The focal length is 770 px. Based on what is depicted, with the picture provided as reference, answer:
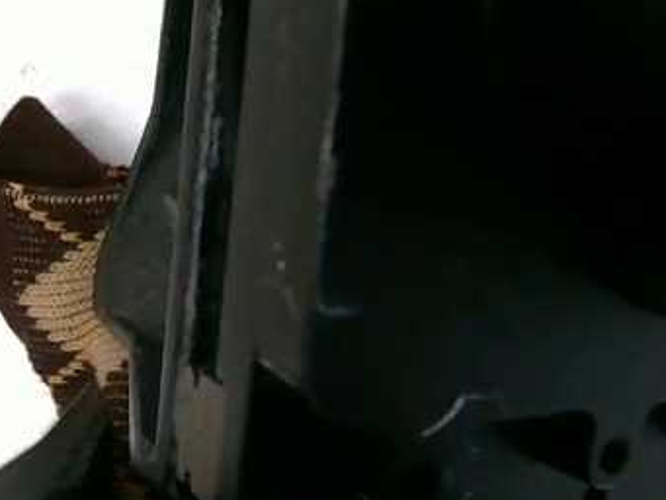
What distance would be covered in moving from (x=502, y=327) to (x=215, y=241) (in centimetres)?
2.5

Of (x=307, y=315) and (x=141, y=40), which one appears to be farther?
(x=141, y=40)

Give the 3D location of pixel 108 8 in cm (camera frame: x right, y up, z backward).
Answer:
(-5.2, 5.5, -17.4)

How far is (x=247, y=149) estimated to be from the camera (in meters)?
0.05

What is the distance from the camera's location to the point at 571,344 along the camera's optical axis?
58 millimetres

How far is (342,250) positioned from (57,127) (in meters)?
0.12

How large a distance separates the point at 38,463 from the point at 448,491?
2.36 inches

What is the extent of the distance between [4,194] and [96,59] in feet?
0.17

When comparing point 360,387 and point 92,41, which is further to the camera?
point 92,41

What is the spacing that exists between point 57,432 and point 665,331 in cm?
8.3

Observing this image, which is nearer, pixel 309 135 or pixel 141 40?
pixel 309 135

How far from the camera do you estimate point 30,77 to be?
0.556 feet

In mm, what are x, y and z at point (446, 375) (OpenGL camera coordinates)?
(7, -8, -52)

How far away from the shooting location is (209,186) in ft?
0.21

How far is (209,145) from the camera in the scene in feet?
0.21

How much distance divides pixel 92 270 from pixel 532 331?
0.321 feet

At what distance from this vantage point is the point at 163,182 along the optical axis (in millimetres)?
111

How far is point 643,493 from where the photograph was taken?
74 millimetres

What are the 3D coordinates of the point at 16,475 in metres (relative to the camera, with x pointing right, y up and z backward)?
(-0.039, -0.028, -0.090)

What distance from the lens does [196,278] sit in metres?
0.06

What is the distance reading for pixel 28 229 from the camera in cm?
13.5
